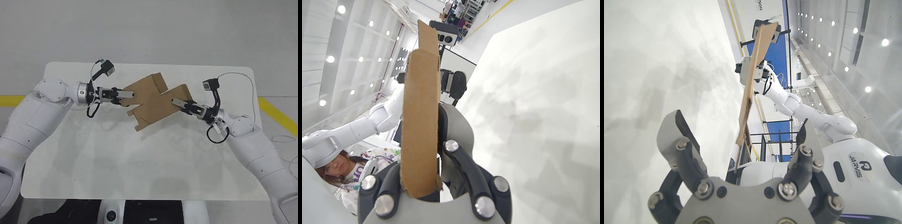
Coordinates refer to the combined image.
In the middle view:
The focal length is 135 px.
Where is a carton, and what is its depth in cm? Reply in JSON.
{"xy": [420, 111], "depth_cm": 7.6}
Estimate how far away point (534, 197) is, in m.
0.167
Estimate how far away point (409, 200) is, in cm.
6.1
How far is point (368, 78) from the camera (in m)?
5.638
